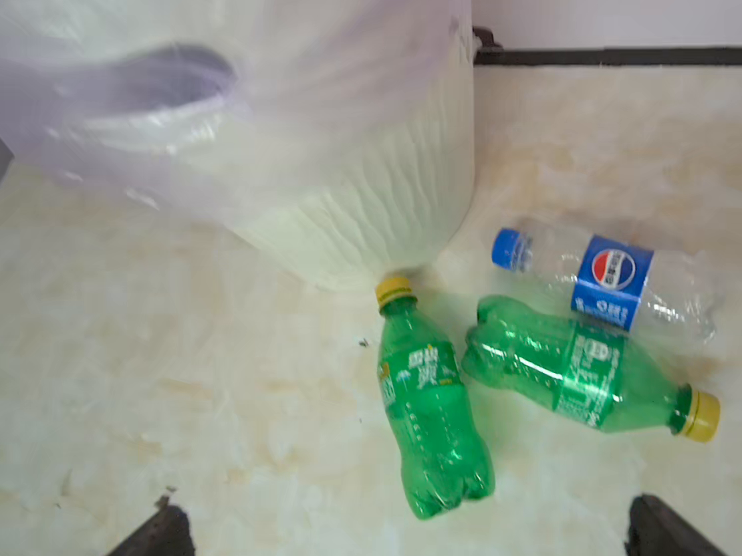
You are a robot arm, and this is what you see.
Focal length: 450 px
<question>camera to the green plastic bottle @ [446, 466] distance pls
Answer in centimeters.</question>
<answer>The depth is 28.6 centimeters.</answer>
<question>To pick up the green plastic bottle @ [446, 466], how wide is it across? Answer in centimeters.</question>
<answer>5.4 centimeters, roughly.</answer>
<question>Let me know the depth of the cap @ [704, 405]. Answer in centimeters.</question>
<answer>27.7 centimeters from the camera.</answer>
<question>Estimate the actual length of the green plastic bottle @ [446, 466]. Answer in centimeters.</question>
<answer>It's 15.8 centimeters long.</answer>
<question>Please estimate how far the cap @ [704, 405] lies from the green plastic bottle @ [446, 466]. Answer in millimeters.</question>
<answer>Looks like 163 millimeters.</answer>
